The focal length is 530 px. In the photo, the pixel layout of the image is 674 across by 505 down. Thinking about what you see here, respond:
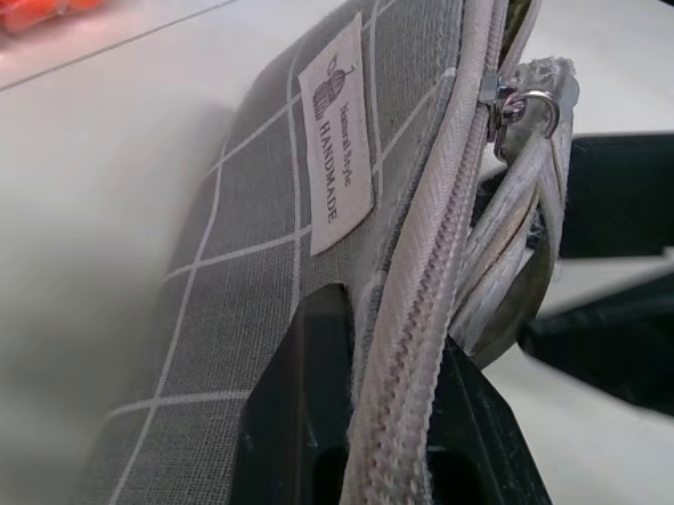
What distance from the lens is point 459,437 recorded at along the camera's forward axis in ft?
0.198

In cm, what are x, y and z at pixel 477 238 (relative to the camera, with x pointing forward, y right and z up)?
(8.6, 2.3, 0.2)

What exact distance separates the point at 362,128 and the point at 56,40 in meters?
0.186

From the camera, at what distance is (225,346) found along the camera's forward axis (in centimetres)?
11.3

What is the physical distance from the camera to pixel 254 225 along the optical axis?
13.6 cm

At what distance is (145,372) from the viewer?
128 millimetres

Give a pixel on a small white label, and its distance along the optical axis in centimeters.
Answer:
[338,133], 12.6 centimeters

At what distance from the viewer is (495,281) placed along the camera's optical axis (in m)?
0.094

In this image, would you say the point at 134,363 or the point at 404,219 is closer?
the point at 404,219

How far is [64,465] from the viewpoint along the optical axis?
11.4 centimetres

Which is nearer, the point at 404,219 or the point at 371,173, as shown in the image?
the point at 404,219

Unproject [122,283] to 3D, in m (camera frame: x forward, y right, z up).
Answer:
(0.154, -0.064, -0.009)

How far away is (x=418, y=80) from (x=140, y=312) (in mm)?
99

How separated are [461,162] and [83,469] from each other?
0.105m

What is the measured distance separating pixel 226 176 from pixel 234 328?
0.210 ft

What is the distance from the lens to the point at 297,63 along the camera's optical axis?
160 millimetres

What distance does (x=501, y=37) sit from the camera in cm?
9.5

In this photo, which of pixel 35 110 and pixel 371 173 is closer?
pixel 371 173
